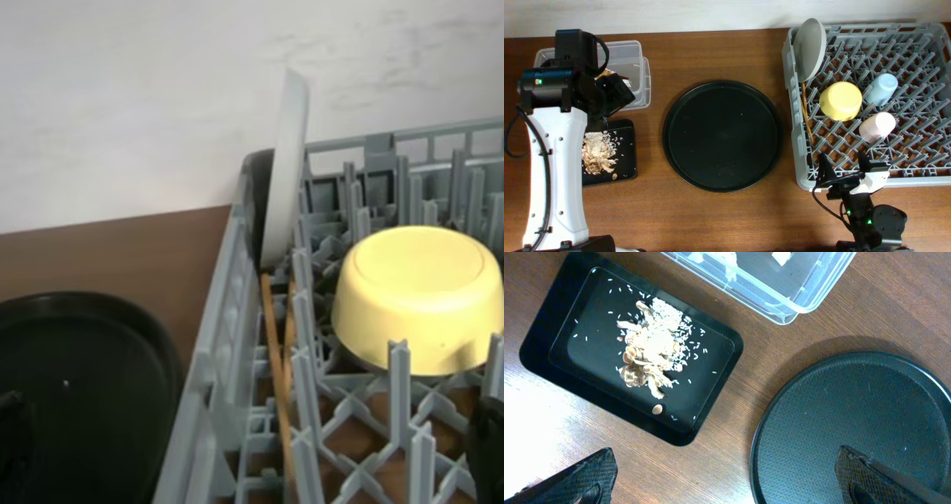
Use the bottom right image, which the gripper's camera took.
From the wrist camera view, how far is the shallow black tray at pixel [546, 343] from the fingertips in inches? A rough figure will do.

15

